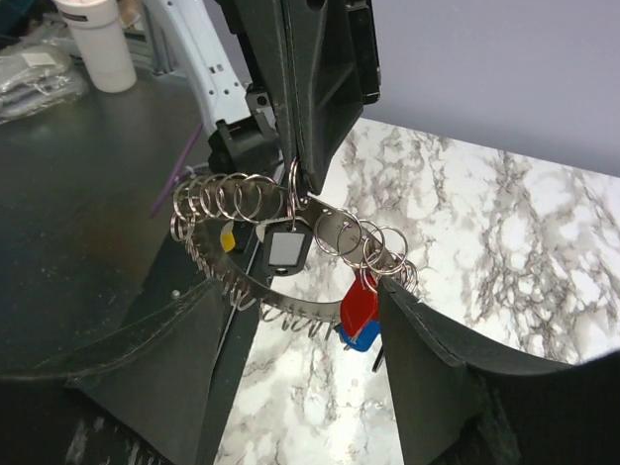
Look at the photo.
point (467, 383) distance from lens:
6 cm
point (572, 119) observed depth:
69 cm
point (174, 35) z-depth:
47 cm
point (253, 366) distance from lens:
47 cm
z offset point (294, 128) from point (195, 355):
5 cm
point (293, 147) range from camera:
16 cm
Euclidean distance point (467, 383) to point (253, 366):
44 cm
